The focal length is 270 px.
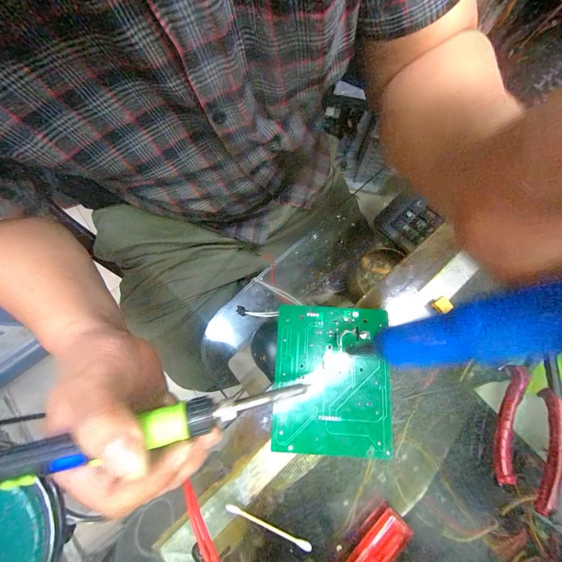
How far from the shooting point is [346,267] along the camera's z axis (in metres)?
0.384

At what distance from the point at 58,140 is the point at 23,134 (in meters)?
0.022

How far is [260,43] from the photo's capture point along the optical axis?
0.211 metres

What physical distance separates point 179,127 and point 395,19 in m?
0.207

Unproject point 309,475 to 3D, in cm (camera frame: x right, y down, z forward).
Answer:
(2.3, 15.9, 22.1)

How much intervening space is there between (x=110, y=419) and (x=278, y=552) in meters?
0.171

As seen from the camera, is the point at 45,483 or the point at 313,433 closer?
the point at 313,433

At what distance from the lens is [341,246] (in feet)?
1.288

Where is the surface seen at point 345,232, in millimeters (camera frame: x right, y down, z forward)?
(95, -70, 396)

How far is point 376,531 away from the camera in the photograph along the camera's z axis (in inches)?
7.92

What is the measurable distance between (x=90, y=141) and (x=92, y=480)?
0.266 m

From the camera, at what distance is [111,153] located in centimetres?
26.4

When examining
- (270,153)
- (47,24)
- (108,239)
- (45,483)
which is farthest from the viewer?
(45,483)

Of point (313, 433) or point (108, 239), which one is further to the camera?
point (108, 239)

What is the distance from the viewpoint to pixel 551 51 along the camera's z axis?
46.7 centimetres

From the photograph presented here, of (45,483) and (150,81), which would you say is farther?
(45,483)

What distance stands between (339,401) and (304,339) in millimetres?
54

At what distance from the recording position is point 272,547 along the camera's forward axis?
0.206m

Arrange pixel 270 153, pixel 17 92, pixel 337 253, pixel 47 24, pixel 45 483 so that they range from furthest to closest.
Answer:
pixel 45 483 → pixel 337 253 → pixel 270 153 → pixel 17 92 → pixel 47 24

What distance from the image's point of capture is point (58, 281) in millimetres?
257

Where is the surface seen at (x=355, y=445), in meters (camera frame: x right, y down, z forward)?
(0.057, 0.126, 0.208)

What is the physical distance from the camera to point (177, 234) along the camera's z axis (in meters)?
0.451

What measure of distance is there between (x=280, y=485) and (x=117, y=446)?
0.144 meters
